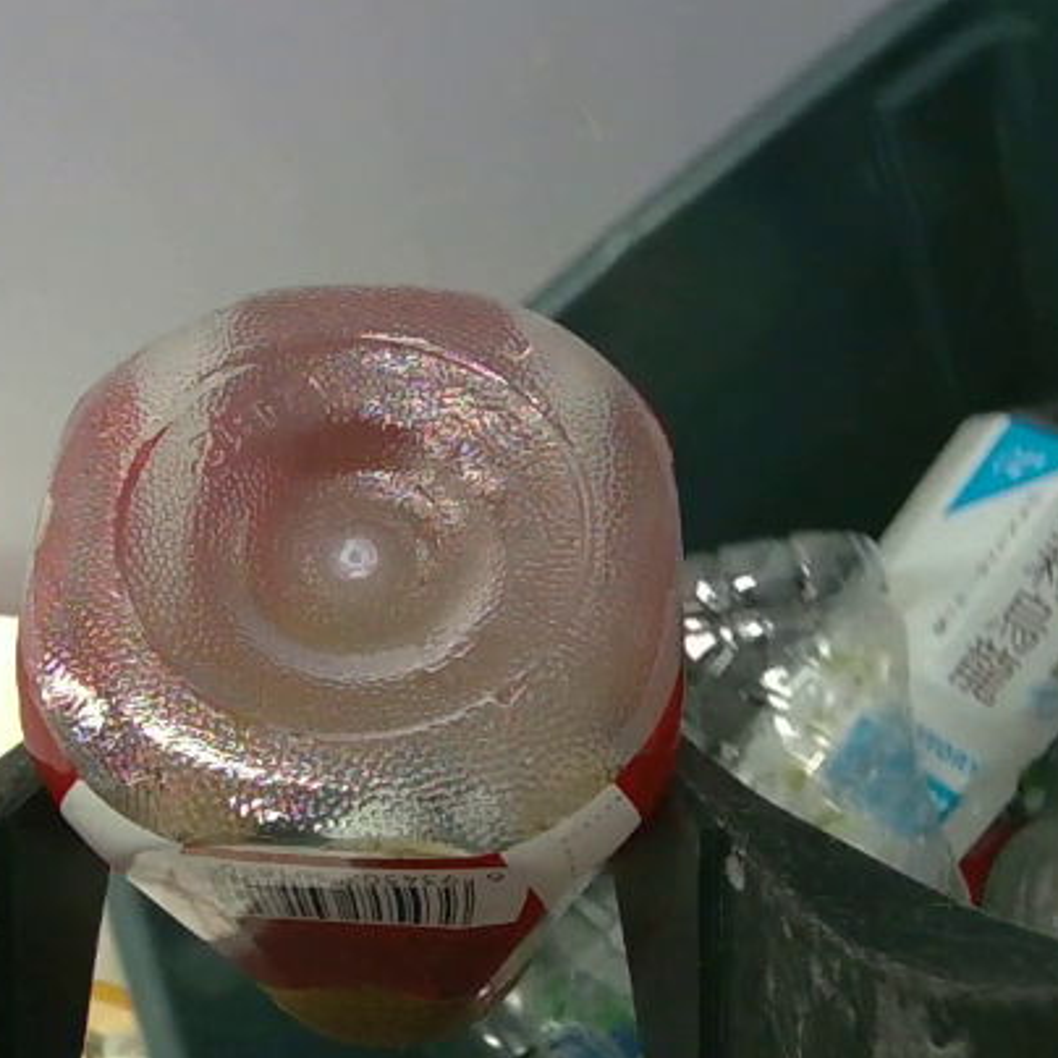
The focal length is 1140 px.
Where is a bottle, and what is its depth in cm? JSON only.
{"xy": [352, 621], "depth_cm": 10.7}
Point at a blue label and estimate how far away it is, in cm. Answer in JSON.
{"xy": [1030, 451], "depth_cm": 28.1}
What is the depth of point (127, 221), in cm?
41.2
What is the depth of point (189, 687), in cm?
10.4
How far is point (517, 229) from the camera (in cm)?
42.9
